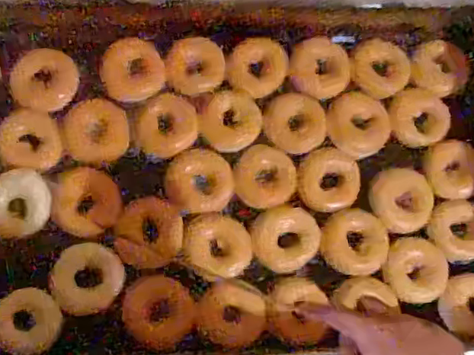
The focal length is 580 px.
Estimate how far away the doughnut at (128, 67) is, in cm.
85.6
